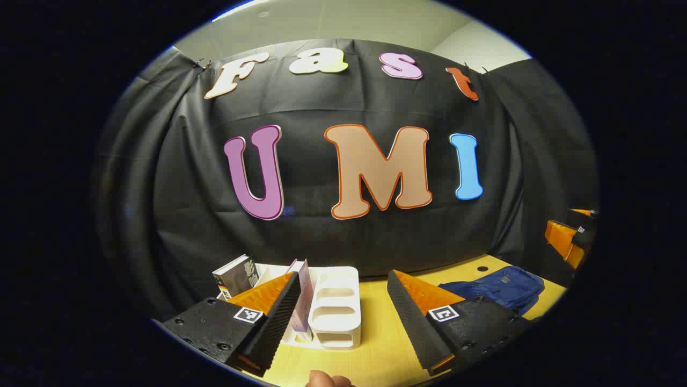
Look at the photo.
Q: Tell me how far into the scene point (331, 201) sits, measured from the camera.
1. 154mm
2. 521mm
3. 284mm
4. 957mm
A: 2
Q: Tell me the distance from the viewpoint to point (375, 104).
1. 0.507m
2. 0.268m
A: 1
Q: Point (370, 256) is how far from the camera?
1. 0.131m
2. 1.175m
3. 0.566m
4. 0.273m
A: 3
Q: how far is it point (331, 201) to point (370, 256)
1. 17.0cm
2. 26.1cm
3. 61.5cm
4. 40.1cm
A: 2
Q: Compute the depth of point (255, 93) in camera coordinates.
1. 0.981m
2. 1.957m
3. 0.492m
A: 3
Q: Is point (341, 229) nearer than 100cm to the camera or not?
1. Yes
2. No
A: 1
